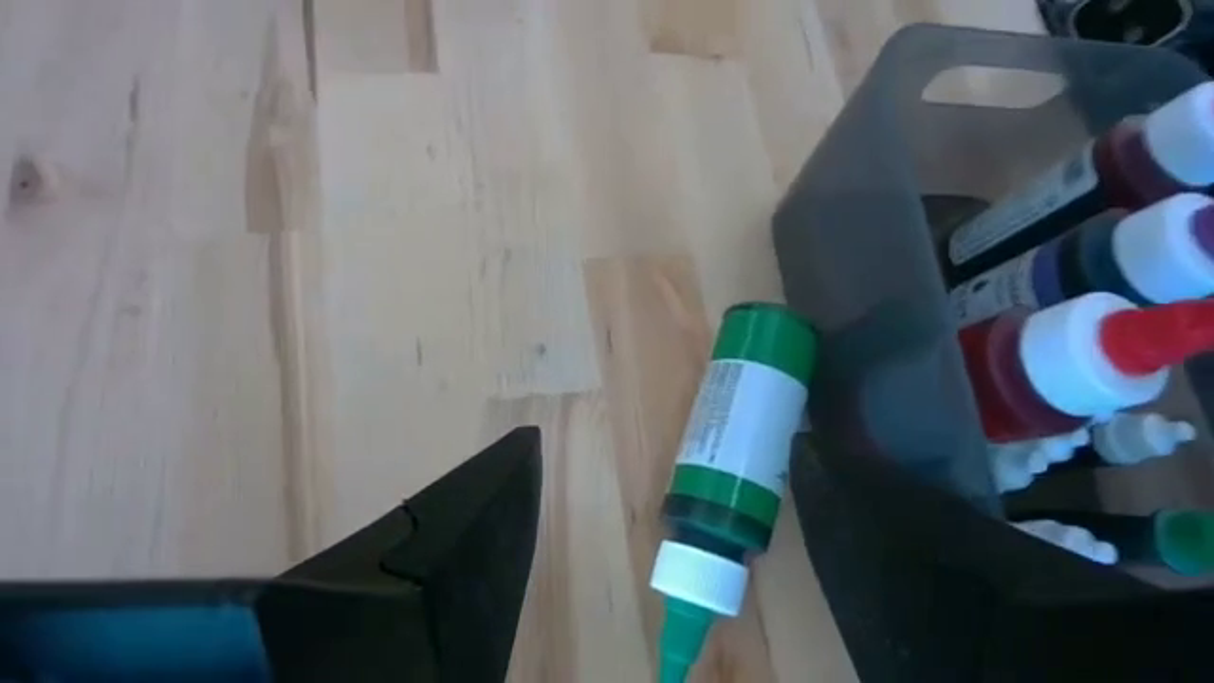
Operator: With the camera looking straight north, which compass direction, west or east, leads from the white cap at (697, 577) toward the red-capped bottle at (1068, 363)?
Robot: east
Operator: If a finger tracing straight across the picture must touch the small green bottle at (748, 410) before the red-capped bottle at (1068, 363), does it start from the left or right?
Robot: left
Operator: If someone viewed this photo upside down, would the white cap at (697, 577) look lower than the red-capped bottle at (1068, 363) to them?
Robot: no
